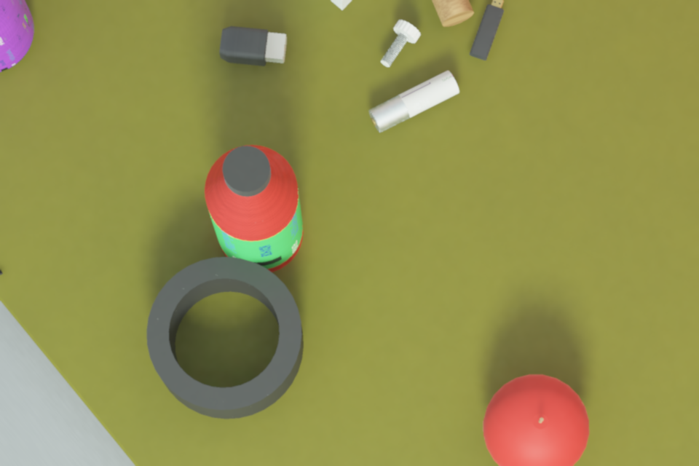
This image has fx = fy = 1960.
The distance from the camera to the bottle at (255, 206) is 1.26m.
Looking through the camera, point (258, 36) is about 1.42m away.
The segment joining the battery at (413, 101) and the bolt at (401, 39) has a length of 0.05m.
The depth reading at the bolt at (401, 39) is 1.43m.
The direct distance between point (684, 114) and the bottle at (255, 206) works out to 0.35m.
